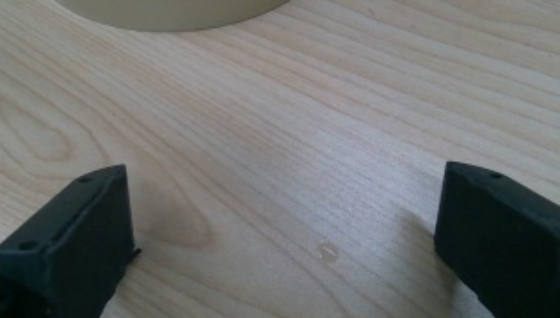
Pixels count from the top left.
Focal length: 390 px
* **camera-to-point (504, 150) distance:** 12.2 cm.
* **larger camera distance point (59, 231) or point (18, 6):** Point (18, 6).
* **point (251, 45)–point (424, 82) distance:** 6.0 cm.
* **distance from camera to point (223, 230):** 10.3 cm.
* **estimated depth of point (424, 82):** 13.2 cm.
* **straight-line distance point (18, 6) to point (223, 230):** 12.0 cm.
